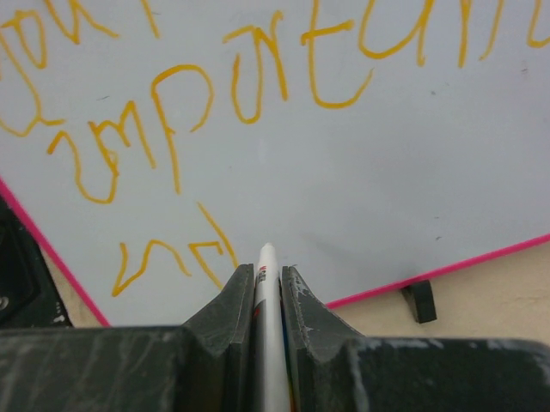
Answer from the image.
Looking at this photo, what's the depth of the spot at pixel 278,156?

0.227m.

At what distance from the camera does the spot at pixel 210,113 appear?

0.215m.

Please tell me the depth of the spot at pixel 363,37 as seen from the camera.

0.202m.

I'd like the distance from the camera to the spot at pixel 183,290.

0.267m.

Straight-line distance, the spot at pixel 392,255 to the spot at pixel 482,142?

0.091m.

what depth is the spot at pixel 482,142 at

0.229m.

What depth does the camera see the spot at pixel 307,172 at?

0.232m.

